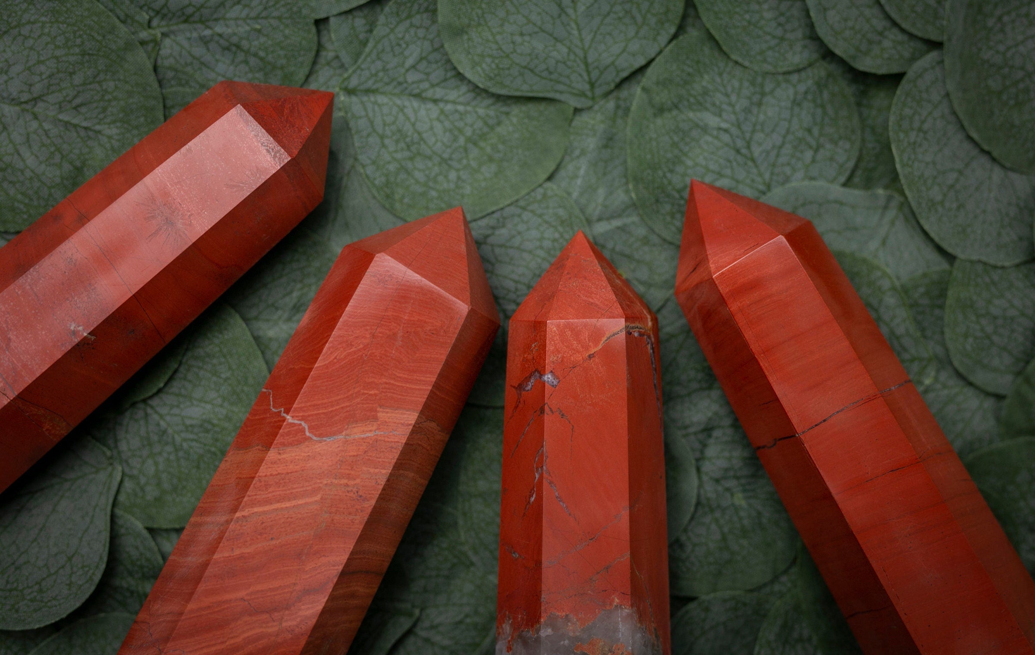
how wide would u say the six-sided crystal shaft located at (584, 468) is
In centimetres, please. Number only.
2.4
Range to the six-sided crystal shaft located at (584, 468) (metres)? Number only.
0.109
